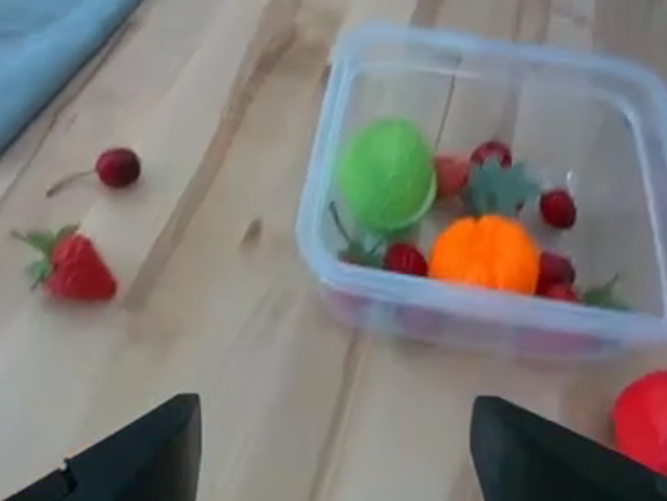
Query: gripper pushed 6.2 inches where it points... still short of the green ball @ column 386, row 174? True or false?
Result: true
Query: How should the TCP move vertically in its camera image, up or down, to point straight at the green ball @ column 386, row 174?
Result: up
Query: How far does the strawberry @ column 75, row 267 sit to either side of the jaws? Answer in inches. Roughly is fine.
Result: left by 4 inches
Query: In the approach direction, what's the distance between the fingertips and the orange ball @ column 483, row 256? Answer in inches. Roughly is fine.
Result: about 7 inches
